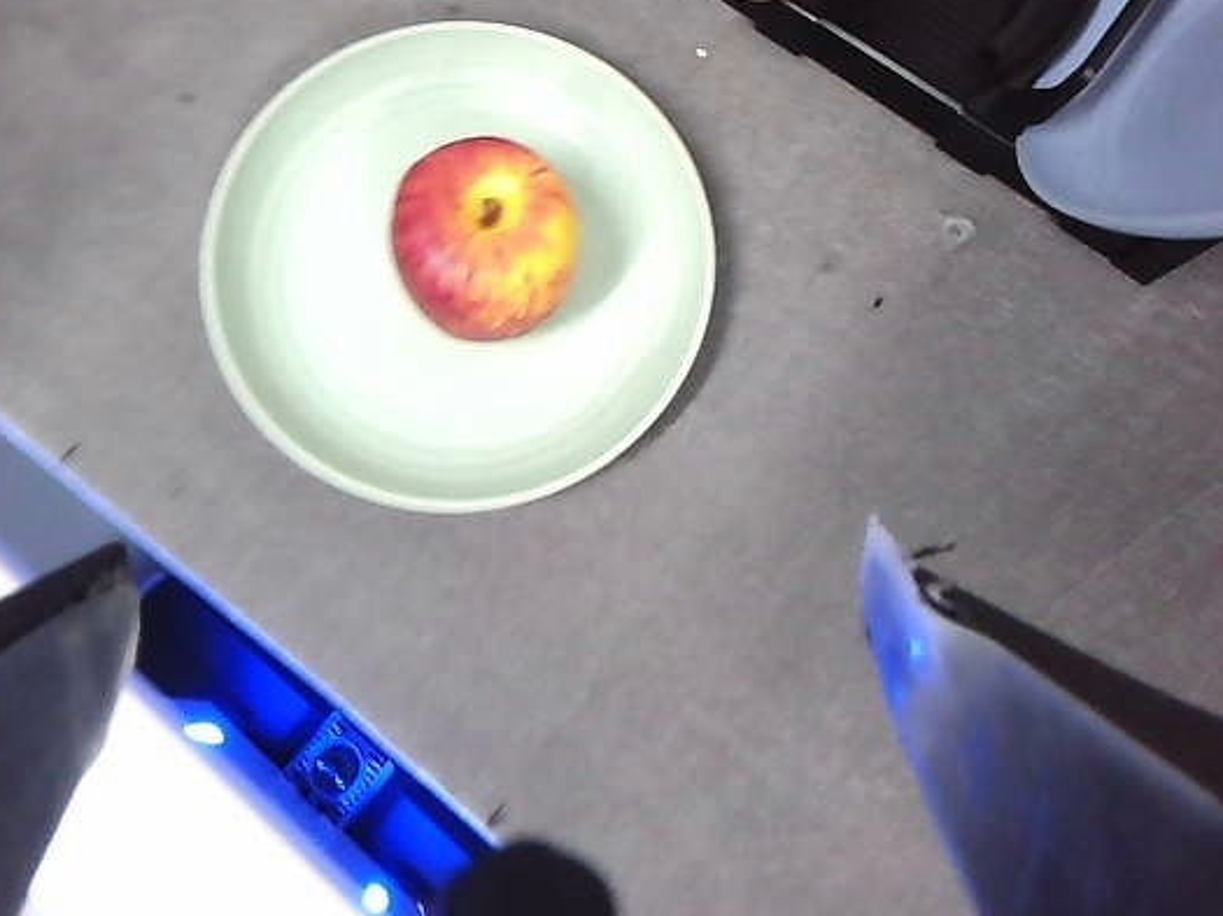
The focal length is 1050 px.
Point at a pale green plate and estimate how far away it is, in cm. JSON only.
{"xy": [406, 416], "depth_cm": 41.7}
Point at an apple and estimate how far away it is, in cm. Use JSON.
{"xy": [483, 210], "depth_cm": 36.1}
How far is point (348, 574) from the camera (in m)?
0.410
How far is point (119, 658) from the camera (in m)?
0.123
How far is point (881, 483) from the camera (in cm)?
40.7
